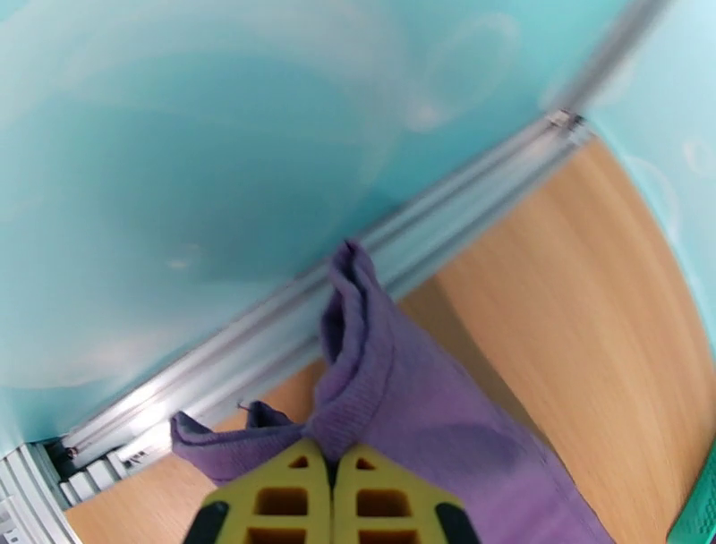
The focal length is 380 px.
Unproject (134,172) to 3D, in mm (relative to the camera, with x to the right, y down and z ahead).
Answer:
(-69, -35, 111)

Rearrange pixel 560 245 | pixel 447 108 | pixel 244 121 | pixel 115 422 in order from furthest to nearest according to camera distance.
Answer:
pixel 560 245 > pixel 115 422 > pixel 447 108 > pixel 244 121

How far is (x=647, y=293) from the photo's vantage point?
29.9cm

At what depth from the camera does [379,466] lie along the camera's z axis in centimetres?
7.6

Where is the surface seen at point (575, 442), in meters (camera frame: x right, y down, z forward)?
(0.211, 0.148, 0.254)

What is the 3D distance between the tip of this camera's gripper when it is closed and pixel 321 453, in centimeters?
1.1

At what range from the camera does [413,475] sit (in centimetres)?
7.2

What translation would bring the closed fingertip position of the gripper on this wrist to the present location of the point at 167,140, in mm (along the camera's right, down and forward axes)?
(-58, -93, 19)

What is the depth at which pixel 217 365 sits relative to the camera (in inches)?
11.48

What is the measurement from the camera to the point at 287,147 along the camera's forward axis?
0.526 feet

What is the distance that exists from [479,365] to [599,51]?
1.247 feet

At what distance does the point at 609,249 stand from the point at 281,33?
368 mm

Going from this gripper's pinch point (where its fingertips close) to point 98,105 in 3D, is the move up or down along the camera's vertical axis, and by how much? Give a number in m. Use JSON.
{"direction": "up", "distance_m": 0.094}

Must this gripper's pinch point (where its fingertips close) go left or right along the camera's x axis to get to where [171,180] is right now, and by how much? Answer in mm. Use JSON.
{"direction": "left", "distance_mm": 64}

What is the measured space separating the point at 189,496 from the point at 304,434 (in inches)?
8.35

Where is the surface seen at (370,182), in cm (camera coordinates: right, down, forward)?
(2.3, -6.5, 25.8)

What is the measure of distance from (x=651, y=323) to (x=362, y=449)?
0.40m

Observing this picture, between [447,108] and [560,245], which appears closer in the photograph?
[447,108]

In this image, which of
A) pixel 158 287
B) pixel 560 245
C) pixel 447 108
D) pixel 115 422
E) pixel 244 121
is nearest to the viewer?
pixel 244 121

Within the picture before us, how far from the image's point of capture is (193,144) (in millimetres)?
120

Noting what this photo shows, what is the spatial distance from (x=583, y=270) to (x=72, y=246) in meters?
0.38

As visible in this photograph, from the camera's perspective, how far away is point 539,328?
27.9 cm

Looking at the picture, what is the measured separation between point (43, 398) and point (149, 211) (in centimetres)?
17.6

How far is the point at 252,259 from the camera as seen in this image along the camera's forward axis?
0.24m

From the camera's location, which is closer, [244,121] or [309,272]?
[244,121]

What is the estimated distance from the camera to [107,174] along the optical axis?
10.2 cm

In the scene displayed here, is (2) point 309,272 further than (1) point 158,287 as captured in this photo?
Yes
